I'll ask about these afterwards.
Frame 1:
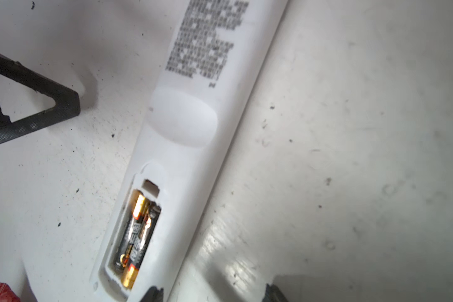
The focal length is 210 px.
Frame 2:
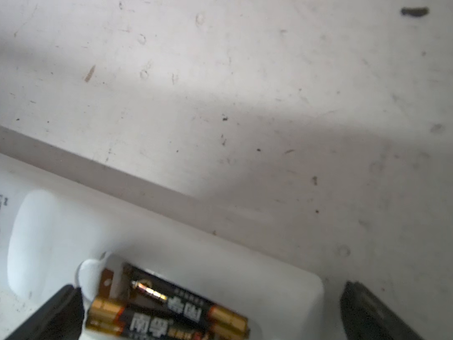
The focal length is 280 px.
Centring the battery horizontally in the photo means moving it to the right.
